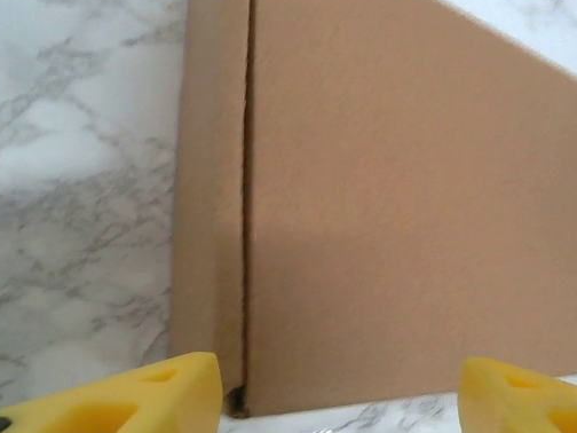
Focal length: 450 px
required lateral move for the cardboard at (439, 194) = Right.
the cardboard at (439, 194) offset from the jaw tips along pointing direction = 8.7 centimetres.
